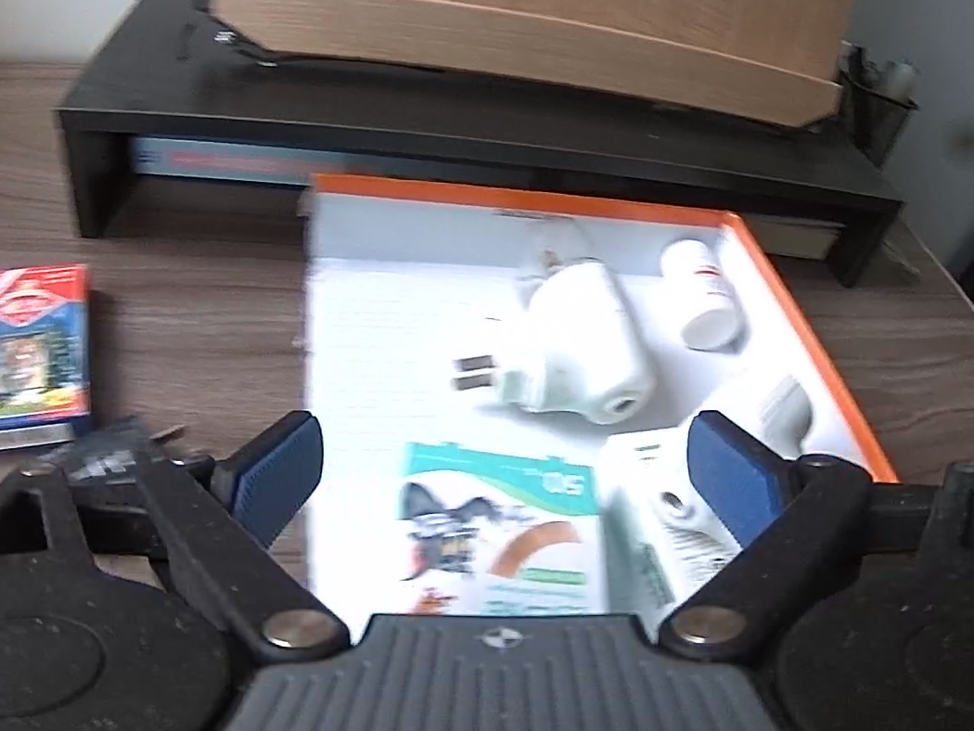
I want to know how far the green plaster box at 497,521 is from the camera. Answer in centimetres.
21.7 cm

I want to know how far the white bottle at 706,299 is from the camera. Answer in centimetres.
33.9 cm

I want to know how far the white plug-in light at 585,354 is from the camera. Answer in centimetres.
27.1 cm

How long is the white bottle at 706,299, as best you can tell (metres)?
0.064 m

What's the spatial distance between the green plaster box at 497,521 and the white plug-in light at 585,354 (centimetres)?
8.0 cm

